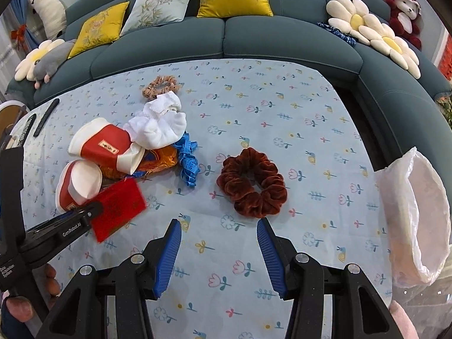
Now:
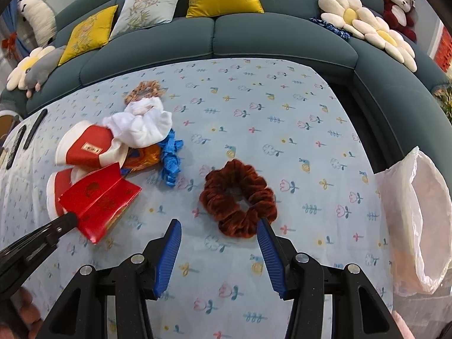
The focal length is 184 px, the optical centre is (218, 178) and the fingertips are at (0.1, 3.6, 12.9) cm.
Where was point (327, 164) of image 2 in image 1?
[331, 158]
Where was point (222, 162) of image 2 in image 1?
[237, 150]
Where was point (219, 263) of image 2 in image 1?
[234, 241]
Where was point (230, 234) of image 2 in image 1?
[245, 213]
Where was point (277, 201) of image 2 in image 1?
[286, 187]
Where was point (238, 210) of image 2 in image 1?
[252, 192]
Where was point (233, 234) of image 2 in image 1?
[248, 213]
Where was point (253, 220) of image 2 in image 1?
[266, 200]
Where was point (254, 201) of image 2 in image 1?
[266, 185]
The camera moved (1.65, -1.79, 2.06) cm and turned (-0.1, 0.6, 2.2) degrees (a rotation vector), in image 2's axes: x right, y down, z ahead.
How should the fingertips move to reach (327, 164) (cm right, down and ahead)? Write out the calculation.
Same point in image 1: (331, 158)
Lens distortion: too large to triangulate
Depth ≈ 21.3 cm
Right of the camera ≈ 14.5 cm
Down from the camera ≈ -1.8 cm
From the fingertips = (right, down, depth) − fingertips = (14.5, -1.8, 21.3) − (0.1, 3.6, 12.9) = (14.4, -5.4, 8.4) cm
Would closing now pinch that exact spot? no
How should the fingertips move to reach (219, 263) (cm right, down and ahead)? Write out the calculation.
Same point in image 1: (234, 241)
Lens distortion: too large to triangulate
Depth ≈ 17.1 cm
Right of the camera ≈ 0.1 cm
Down from the camera ≈ 8.5 cm
From the fingertips = (right, down, depth) − fingertips = (0.1, 8.5, 17.1) − (0.1, 3.6, 12.9) = (0.0, 4.9, 4.2) cm
Would closing now pinch that exact spot? no
